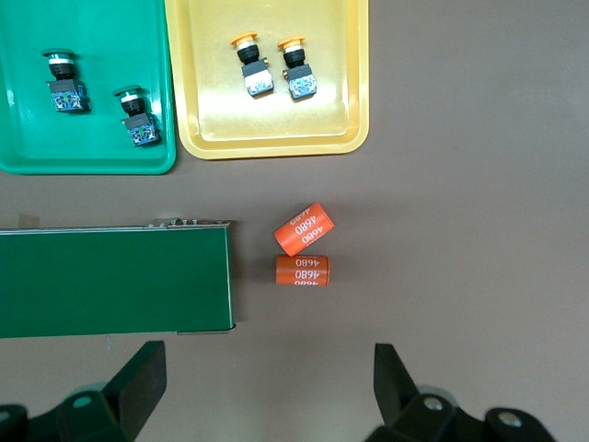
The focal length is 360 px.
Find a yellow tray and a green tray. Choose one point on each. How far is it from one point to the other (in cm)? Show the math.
Yellow tray: at (224, 123), depth ≈ 51.7 cm
Green tray: at (117, 37), depth ≈ 48.6 cm
Difference across the image ≈ 18.1 cm
Depth difference = 51.7 - 48.6 = 3.1 cm
Straight-line distance = √(difference across the image² + depth difference²) = √(18.1² + 3.1²) = 18.4 cm
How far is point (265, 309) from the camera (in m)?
0.577
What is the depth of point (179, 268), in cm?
48.7
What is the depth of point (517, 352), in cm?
61.5
